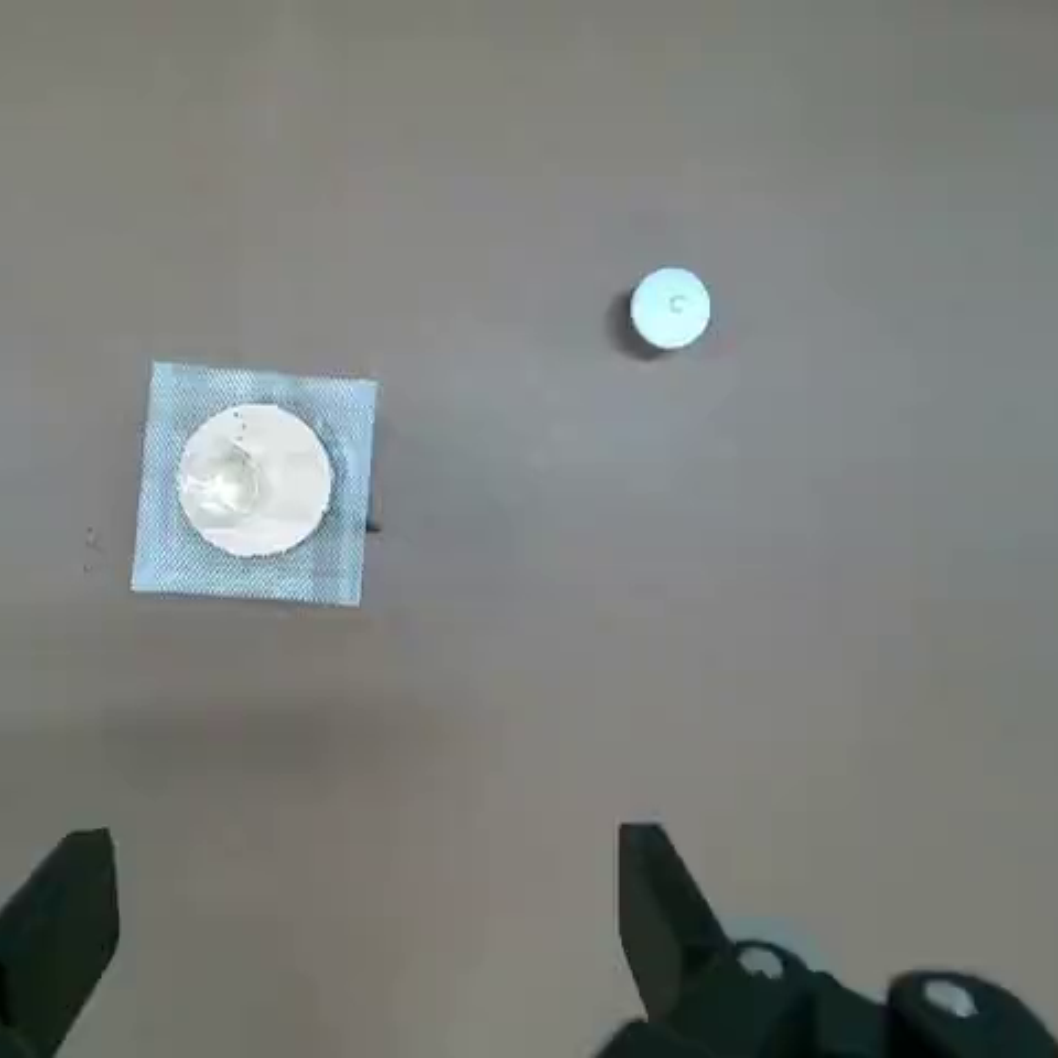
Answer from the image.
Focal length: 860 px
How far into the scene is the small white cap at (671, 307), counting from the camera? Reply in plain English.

I'd estimate 0.564 m.

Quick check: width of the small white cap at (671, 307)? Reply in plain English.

0.051 m wide.

